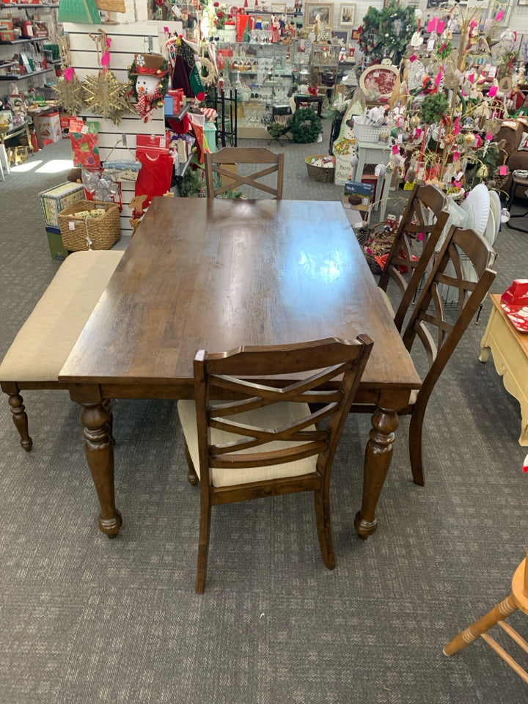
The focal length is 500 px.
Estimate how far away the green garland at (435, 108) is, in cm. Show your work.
Endpoints: (430, 94), (430, 125)
Actual size: about 18.7 cm
Size in the image = 125 - 94 = 31 px
Distance = focal length * actual size / size in the image = 500 * 18.7 / 31 = 301.6 cm
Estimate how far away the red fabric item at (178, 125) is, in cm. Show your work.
Endpoints: (165, 124), (189, 124)
Actual size: about 19.4 cm
Size in the image = 189 - 165 = 24 px
Distance = focal length * actual size / size in the image = 500 * 19.4 / 24 = 404.2 cm
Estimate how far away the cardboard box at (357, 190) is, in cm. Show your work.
Endpoints: (344, 187), (374, 192)
Actual size: about 27.3 cm
Size in the image = sqrt((374 - 344)^2 + (192 - 187)^2) = 30 px
Distance = focal length * actual size / size in the image = 500 * 27.3 / 30 = 455.0 cm
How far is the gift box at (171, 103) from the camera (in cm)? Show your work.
Endpoints: (172, 90), (172, 116)
Actual size: about 19.8 cm
Size in the image = 116 - 90 = 26 px
Distance = focal length * actual size / size in the image = 500 * 19.8 / 26 = 380.8 cm
